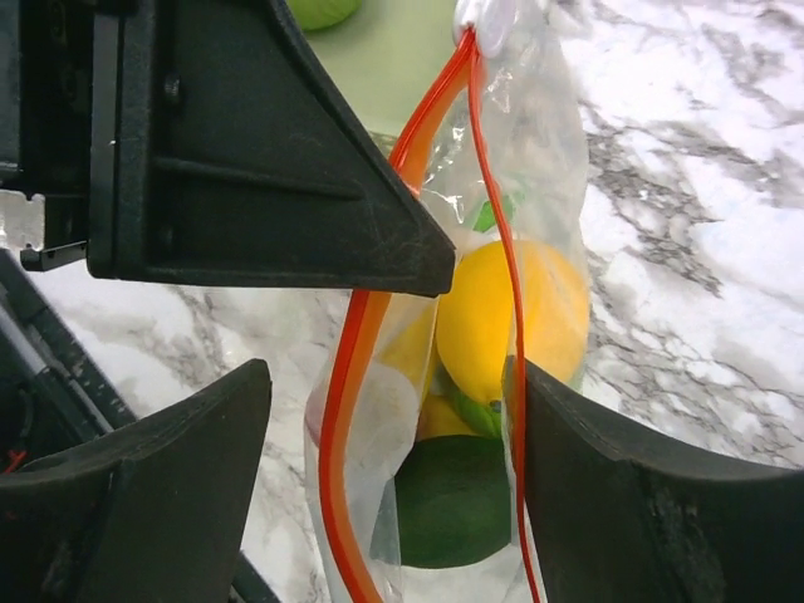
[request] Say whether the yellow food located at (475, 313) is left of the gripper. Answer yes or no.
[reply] No.
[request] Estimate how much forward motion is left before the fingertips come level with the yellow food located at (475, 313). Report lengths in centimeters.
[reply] It's 4.9 centimeters.
